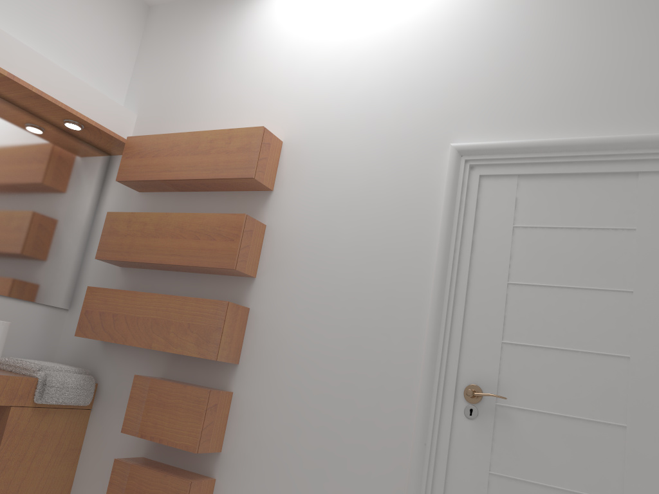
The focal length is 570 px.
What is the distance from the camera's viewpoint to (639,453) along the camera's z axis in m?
1.70

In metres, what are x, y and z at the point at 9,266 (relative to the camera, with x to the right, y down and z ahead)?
(-1.53, 0.09, 2.73)

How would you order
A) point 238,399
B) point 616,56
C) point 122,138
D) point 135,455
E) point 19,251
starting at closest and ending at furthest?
point 616,56 < point 238,399 < point 135,455 < point 19,251 < point 122,138

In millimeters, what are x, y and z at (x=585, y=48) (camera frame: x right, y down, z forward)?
(954, -738, 2122)

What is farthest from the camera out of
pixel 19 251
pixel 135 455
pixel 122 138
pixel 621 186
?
pixel 122 138

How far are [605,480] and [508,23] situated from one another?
5.61 feet

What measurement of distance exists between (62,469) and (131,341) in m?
0.71

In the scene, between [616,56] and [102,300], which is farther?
[102,300]

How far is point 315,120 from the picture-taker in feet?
8.59

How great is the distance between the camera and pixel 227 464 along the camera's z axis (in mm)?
2333

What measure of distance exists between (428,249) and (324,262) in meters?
0.45

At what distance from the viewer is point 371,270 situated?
2277 millimetres

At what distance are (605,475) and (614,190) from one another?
3.01 feet

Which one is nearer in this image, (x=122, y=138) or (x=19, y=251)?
(x=19, y=251)

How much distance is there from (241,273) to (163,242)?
43cm

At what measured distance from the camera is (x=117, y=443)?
2.63 metres

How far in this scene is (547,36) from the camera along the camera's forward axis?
2206 millimetres

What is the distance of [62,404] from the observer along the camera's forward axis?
2.62 m

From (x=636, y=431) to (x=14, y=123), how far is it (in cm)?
287

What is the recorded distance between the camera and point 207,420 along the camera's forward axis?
7.48ft

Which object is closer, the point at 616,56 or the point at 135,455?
the point at 616,56

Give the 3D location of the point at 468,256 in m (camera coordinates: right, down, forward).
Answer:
(0.51, 0.04, 2.09)

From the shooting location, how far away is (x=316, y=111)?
8.63ft
